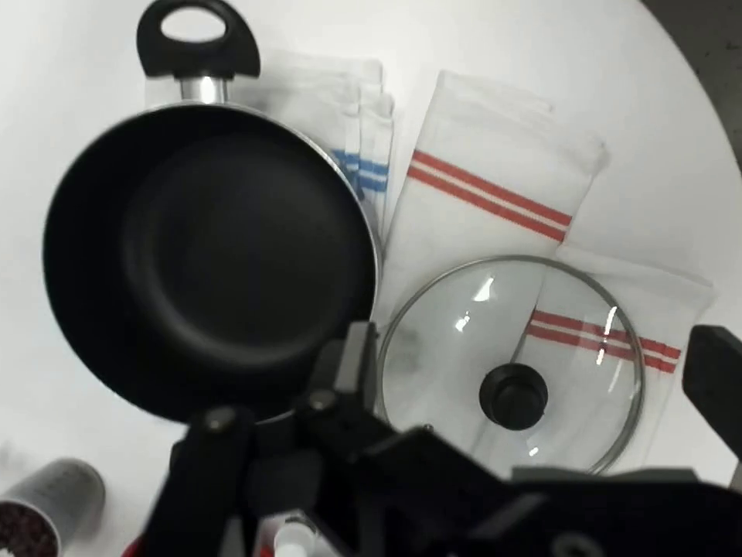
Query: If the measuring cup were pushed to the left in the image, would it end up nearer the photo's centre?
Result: no
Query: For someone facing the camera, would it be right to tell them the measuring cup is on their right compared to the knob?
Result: yes
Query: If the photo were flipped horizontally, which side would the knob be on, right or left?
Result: left
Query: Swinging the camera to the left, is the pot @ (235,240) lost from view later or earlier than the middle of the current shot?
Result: later
